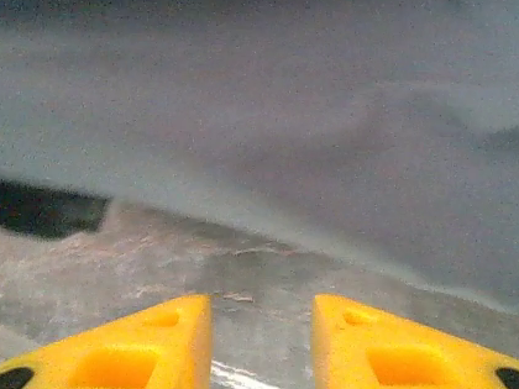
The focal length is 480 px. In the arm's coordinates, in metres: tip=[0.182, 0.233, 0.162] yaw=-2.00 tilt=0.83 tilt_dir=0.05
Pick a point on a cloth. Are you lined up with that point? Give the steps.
Cloth: at (367, 53)
Where the gripper would land if lowered vertically: (408, 286)
Gap right in the picture ≈ -0.008 m
Gap up in the picture ≈ 0.111 m
Picture right, in the arm's axes = (cos(yaw), sin(yaw)) = (cos(-2.00), sin(-2.00)) = (-0.416, -0.909)
Picture up, in the arm's axes = (-sin(yaw), cos(yaw)) = (0.909, -0.416)
Move = gap right × picture right + gap up × picture up = -0.008 × (-0.416, -0.909) + 0.111 × (0.909, -0.416) = (0.104, -0.039) m
New position = tip + move = (0.182, 0.233) + (0.104, -0.039) = (0.286, 0.194) m
Length of the move = √(0.104² + (-0.039)²) = 0.111 m
Lined up (within 0.02 m)? 0.111 ≥ 0.02, so no
